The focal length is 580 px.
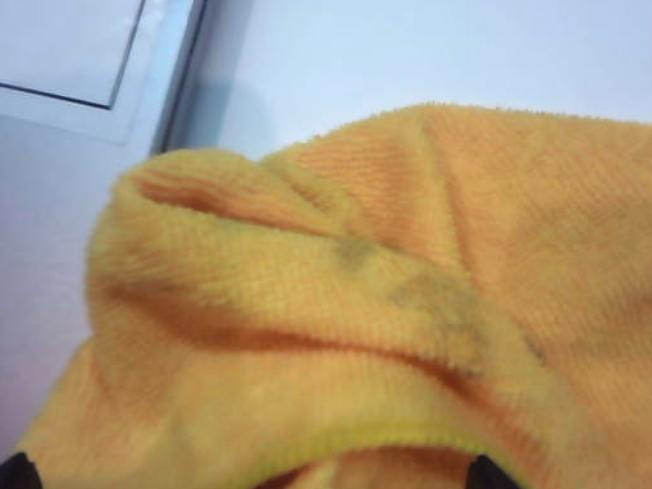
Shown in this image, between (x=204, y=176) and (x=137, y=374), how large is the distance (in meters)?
0.046

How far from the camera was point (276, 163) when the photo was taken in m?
0.138

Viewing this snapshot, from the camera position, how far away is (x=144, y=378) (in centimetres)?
12.6

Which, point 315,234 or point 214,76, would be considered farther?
point 214,76

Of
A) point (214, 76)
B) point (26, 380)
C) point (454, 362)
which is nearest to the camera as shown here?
point (454, 362)

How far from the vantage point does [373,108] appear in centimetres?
16.4

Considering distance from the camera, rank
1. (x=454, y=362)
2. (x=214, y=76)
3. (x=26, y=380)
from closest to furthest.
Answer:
(x=454, y=362) < (x=26, y=380) < (x=214, y=76)

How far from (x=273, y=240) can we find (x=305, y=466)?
44mm

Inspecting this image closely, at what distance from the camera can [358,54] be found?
0.166 metres

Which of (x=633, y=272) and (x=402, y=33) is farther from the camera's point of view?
(x=402, y=33)

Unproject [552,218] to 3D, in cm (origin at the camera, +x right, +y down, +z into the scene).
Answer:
(5.0, -0.6, 13.1)

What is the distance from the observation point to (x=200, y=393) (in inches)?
4.86

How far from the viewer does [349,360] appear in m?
0.113

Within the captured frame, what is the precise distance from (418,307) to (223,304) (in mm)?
39

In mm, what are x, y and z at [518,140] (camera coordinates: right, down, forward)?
(44, -24, 135)

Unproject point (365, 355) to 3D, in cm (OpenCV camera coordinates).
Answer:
(0.8, 2.2, 11.3)

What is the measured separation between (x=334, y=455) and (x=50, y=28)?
137 mm

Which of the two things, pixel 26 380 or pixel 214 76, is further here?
pixel 214 76

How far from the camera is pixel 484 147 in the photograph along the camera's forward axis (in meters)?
0.135

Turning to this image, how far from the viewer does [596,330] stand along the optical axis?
13.1 cm

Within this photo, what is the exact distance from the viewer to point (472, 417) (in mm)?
114

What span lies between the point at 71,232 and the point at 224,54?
0.223 feet
